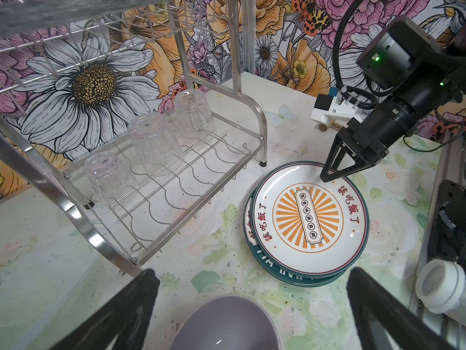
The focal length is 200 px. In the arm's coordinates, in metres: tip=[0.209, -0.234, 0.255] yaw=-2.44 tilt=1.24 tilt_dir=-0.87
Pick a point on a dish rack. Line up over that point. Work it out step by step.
Dish rack: pixel (127, 229)
Where the gripper would land: (253, 336)
Offset right in the picture ≈ -0.237 m
Offset up in the picture ≈ 0.158 m
Picture right, in the arm's axes = (cos(yaw), sin(yaw)) = (cos(-2.44), sin(-2.44)) = (-0.764, -0.645)
Picture up, in the arm's axes = (-sin(yaw), cos(yaw)) = (0.645, -0.764)
Move = offset right × picture right + offset up × picture up = -0.237 × (-0.764, -0.645) + 0.158 × (0.645, -0.764) = (0.283, 0.032) m
New position = tip + move = (0.209, -0.234) + (0.283, 0.032) = (0.492, -0.202) m
Length of the move = √(0.283² + 0.032²) = 0.285 m
Lined up to begin with (within 0.02 m)? 0.285 ≥ 0.02, so no
